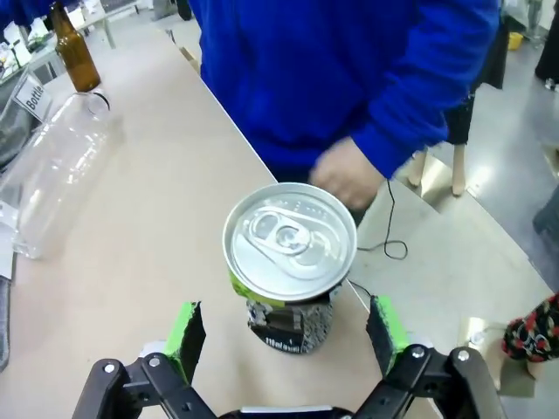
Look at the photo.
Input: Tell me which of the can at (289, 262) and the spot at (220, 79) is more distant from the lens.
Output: the spot at (220, 79)
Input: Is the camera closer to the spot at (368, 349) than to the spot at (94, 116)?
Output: yes
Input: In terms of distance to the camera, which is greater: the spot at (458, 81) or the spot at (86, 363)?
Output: the spot at (458, 81)
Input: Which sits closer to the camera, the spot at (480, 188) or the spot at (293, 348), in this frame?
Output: the spot at (293, 348)
